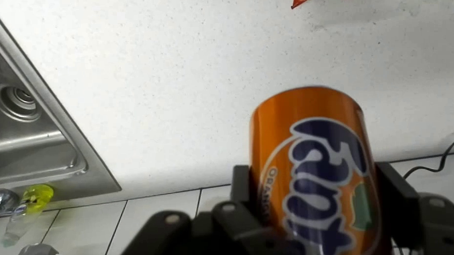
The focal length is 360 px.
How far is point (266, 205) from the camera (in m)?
0.139
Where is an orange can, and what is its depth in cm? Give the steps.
Location: (312, 165)
Endpoints: (254, 192), (374, 167)
Size in pixels = sqrt((374 - 254)**2 + (192 - 167)**2) = 123 px
True size ~ 4.9 cm
Depth = focal length * true size / size in pixels = 360 * 4.9 / 123 = 14.3 cm
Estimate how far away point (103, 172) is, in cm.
84.4
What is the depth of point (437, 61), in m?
0.615
